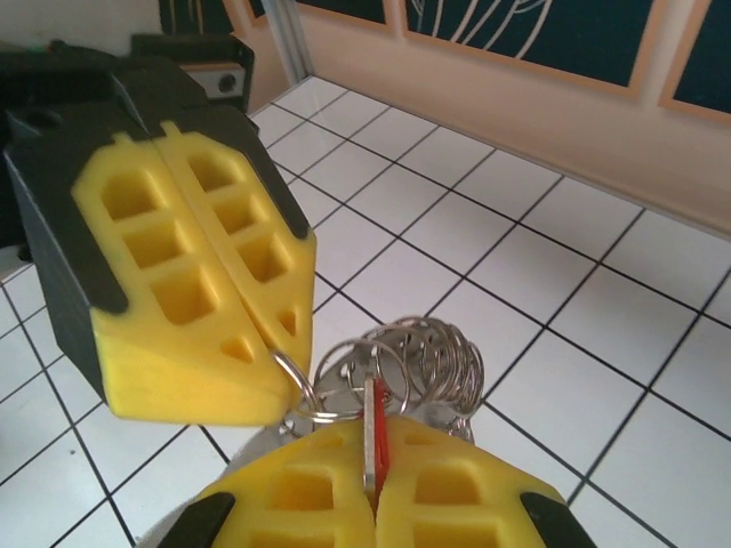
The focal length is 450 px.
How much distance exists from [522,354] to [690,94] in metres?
0.295

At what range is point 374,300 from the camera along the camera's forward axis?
49.9cm

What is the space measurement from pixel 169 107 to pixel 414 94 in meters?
0.648

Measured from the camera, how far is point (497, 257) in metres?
0.503

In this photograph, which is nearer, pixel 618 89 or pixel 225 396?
pixel 225 396

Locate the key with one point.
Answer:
(378, 440)

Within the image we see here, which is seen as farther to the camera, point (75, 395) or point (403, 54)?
point (403, 54)

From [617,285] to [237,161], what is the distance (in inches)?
17.72

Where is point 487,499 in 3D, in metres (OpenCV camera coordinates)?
(0.017, 0.031, 0.063)

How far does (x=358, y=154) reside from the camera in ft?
2.169

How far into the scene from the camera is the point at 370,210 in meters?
0.585

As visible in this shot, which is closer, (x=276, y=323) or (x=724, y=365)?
(x=276, y=323)

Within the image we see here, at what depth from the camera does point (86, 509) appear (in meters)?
0.416

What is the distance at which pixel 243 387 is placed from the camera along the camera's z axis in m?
0.087

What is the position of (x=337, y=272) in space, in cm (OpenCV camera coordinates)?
(-3.3, -0.8, 53.3)

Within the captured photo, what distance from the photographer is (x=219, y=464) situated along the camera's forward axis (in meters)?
0.419

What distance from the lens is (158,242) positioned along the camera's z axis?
0.091 meters
